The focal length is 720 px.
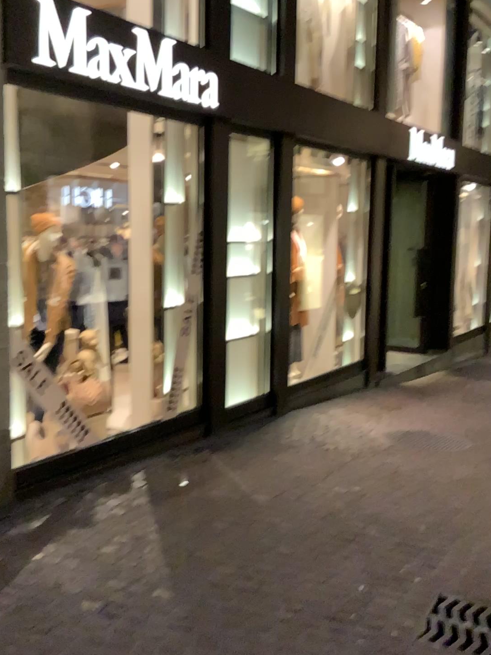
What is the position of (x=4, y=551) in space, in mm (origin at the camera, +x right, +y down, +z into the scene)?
(-1121, 1037, 3399)

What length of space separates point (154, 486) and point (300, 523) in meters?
0.99

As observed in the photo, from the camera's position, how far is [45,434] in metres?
4.45

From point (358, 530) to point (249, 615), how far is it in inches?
44.6

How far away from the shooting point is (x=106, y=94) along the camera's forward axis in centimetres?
438

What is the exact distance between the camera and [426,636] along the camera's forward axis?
2829mm

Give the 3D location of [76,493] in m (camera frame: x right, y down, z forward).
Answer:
(-0.99, 0.96, 4.24)

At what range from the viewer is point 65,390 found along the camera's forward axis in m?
4.54

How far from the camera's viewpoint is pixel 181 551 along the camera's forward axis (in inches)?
139

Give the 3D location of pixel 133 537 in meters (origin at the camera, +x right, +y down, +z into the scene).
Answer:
(-0.56, 1.04, 3.64)

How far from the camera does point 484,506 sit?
4317 mm

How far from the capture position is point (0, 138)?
3.74m

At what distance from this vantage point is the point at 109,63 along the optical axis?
14.3 feet

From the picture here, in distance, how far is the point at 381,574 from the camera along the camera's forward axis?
11.1ft

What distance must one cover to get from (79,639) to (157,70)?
351 centimetres
